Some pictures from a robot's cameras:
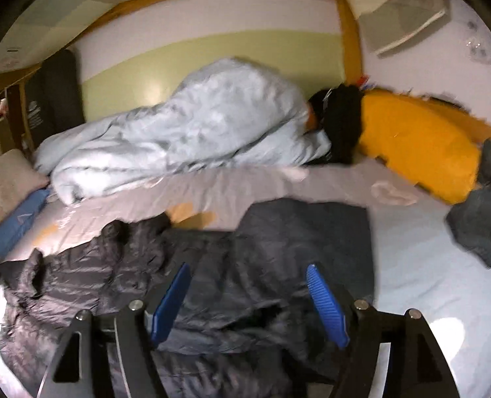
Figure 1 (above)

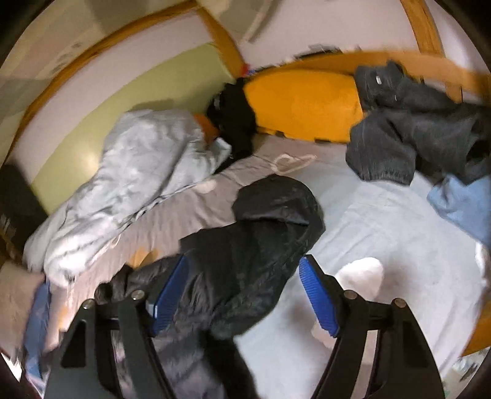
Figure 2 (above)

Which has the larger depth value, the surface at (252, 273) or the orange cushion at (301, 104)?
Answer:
the orange cushion at (301, 104)
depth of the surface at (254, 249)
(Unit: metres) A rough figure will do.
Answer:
0.31 m
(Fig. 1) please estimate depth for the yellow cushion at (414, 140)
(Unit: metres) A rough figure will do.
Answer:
0.40 m
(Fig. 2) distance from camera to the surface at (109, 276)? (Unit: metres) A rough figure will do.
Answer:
0.49 m
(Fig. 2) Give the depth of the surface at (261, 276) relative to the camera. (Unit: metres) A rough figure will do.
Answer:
0.26 m
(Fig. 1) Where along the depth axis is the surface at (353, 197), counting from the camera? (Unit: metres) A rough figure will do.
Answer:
0.42 m
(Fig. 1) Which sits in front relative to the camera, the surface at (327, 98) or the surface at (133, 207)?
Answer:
the surface at (133, 207)
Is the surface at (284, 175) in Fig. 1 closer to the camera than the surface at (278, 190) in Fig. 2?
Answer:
no
